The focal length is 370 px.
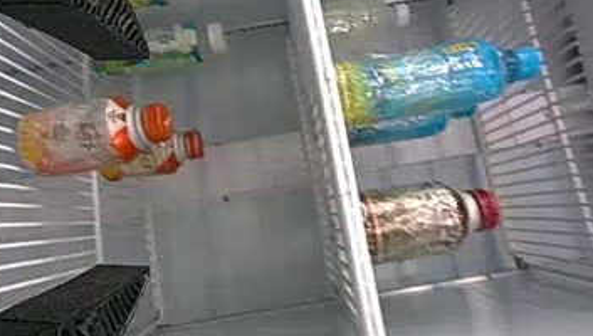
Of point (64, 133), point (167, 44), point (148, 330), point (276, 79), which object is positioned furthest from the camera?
point (276, 79)

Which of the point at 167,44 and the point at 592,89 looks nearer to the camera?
the point at 167,44

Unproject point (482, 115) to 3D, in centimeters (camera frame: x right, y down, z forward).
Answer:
(30.4, -8.7, 60.4)

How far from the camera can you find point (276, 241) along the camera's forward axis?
0.591 meters

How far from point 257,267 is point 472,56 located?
1.404 ft

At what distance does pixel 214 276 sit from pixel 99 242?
8.32 inches

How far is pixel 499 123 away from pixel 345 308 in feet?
1.258

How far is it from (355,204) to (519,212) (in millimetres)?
459

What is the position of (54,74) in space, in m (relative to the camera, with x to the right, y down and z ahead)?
(-0.311, -0.120, 0.451)

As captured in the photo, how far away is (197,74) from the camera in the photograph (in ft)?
2.088

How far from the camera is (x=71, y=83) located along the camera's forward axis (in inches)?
17.71

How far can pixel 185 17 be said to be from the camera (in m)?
0.553

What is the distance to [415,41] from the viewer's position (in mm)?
639

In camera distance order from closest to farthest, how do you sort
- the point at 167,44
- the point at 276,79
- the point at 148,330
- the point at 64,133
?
the point at 64,133, the point at 167,44, the point at 148,330, the point at 276,79

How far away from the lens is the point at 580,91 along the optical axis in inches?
23.13

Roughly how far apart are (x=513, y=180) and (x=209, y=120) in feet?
1.678

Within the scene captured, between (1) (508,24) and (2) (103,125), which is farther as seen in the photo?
(1) (508,24)

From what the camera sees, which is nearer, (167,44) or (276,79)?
(167,44)

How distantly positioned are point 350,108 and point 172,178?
1.263 ft

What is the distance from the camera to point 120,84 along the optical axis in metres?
0.562

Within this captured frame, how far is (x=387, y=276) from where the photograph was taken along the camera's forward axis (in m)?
0.584

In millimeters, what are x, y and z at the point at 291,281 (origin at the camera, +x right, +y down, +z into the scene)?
(-9, 179, 581)

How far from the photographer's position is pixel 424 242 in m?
0.307
